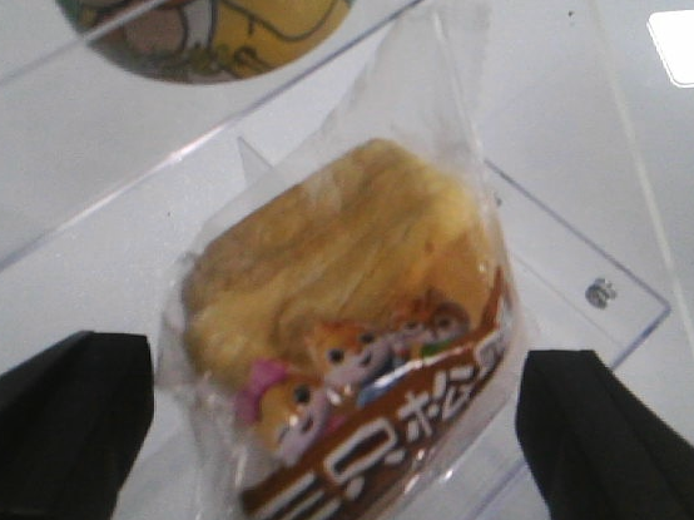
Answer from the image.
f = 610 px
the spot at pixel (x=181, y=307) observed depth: 0.132 m
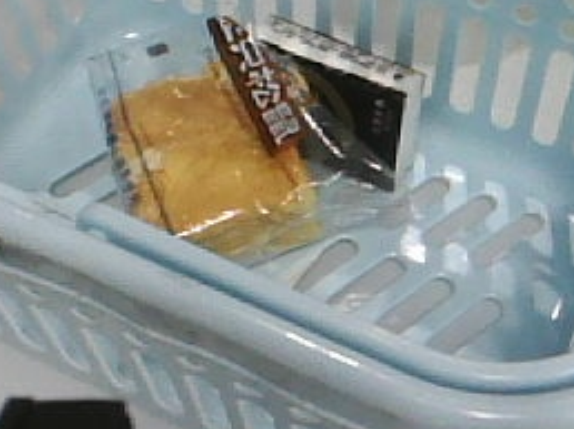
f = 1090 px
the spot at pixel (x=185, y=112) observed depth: 0.432 m
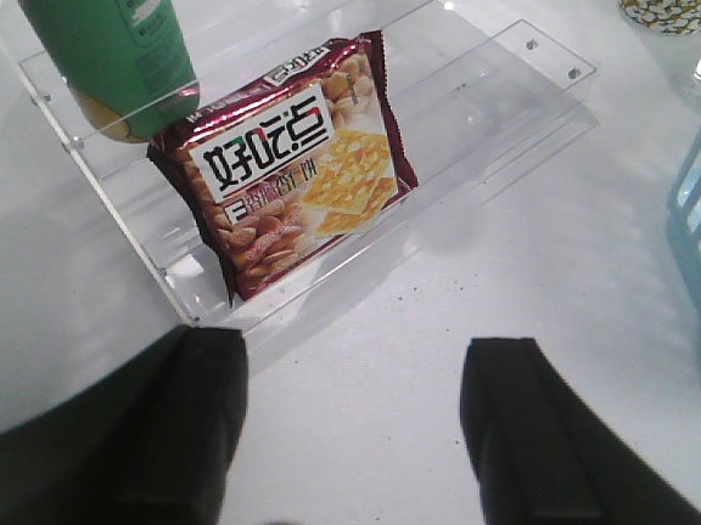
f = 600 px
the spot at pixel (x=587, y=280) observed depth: 0.391 m
